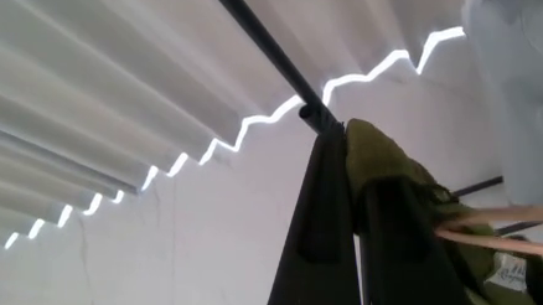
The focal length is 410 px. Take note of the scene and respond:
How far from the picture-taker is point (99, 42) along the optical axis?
1.130m

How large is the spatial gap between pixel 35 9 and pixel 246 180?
826 millimetres

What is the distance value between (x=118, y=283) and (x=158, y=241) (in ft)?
0.733

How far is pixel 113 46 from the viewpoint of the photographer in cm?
114.8

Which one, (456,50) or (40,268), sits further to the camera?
(40,268)

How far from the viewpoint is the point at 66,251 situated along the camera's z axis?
6.078 ft

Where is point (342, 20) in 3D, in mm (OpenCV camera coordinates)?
(217, -400, 1195)

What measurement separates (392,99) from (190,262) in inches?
36.24

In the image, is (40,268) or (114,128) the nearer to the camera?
(114,128)

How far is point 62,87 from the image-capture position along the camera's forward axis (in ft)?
4.064

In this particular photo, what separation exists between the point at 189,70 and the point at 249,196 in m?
0.494

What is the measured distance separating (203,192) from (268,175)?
28.7 cm

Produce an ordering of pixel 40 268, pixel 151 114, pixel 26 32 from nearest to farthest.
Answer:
pixel 26 32 < pixel 151 114 < pixel 40 268

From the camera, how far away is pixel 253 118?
1.566 m

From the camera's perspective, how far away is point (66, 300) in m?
1.718

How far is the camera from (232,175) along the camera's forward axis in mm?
1561

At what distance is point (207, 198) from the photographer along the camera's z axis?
1576 millimetres

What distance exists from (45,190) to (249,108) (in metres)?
0.900

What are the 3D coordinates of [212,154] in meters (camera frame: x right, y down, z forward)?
(-0.234, 0.007, 1.661)

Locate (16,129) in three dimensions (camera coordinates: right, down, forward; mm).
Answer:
(-813, -75, 1367)

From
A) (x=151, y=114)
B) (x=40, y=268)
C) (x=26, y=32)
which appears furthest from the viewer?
(x=40, y=268)

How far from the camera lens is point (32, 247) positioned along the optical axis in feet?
6.487

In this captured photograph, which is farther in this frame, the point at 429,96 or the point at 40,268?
the point at 40,268
